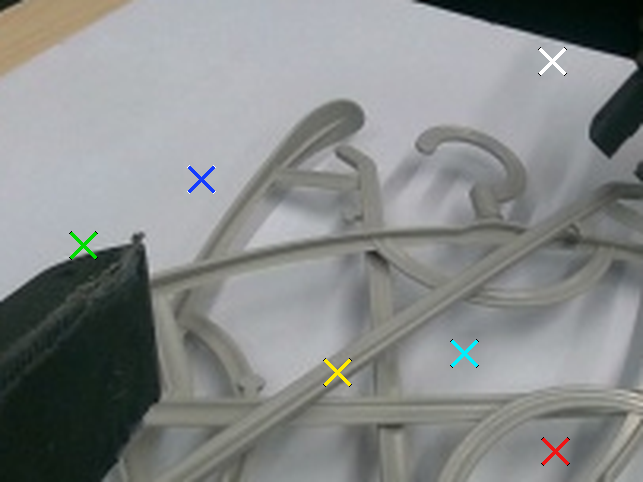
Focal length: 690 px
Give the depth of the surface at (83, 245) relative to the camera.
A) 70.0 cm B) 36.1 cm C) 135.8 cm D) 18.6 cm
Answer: B) 36.1 cm
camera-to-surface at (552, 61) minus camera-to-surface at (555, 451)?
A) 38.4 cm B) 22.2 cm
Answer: B) 22.2 cm
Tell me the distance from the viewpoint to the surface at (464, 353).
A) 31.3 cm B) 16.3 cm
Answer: A) 31.3 cm
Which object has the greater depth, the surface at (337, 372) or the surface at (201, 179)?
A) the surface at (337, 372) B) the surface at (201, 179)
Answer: B) the surface at (201, 179)
